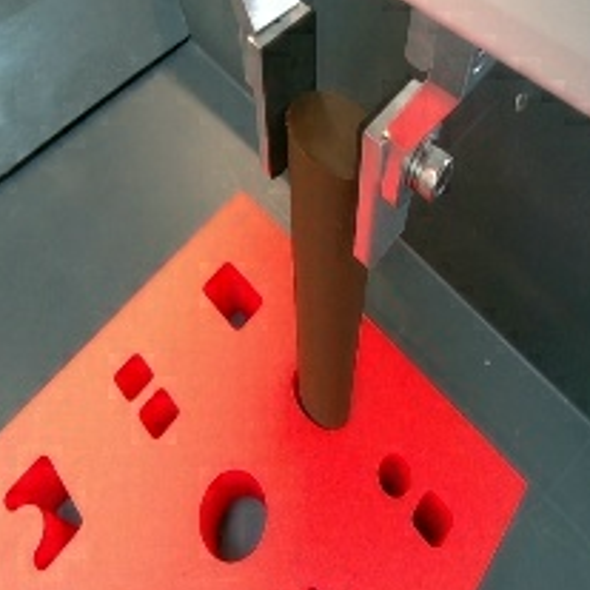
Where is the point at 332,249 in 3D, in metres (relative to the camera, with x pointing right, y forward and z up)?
(0.013, 0.155, 0.012)

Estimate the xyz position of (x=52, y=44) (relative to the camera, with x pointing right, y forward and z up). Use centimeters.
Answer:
(-22.2, 40.6, 17.3)

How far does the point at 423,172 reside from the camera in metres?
0.109

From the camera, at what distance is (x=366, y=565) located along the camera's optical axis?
0.735 feet

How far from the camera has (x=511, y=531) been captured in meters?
0.273

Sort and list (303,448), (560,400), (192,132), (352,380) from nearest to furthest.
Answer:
(352,380) → (303,448) → (560,400) → (192,132)

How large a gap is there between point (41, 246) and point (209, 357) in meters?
0.193

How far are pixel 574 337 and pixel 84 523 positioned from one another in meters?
0.301

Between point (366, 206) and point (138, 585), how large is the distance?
18.8 cm

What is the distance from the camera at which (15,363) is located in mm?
327

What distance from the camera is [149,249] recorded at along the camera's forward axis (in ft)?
1.190

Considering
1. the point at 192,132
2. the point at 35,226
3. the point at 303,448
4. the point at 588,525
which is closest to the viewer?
the point at 303,448

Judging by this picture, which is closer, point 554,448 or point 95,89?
point 554,448

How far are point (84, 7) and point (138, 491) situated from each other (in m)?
0.352

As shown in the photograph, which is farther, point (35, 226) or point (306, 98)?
point (35, 226)

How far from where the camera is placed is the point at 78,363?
270mm

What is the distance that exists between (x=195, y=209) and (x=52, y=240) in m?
0.118

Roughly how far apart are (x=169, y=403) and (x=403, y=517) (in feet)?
0.469

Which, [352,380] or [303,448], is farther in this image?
[303,448]

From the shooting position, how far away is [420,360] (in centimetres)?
31.9

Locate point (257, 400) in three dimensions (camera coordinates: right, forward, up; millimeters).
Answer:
(-21, 259, -46)

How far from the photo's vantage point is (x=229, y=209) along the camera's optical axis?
313 mm

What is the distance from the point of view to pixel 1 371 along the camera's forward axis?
32.4cm
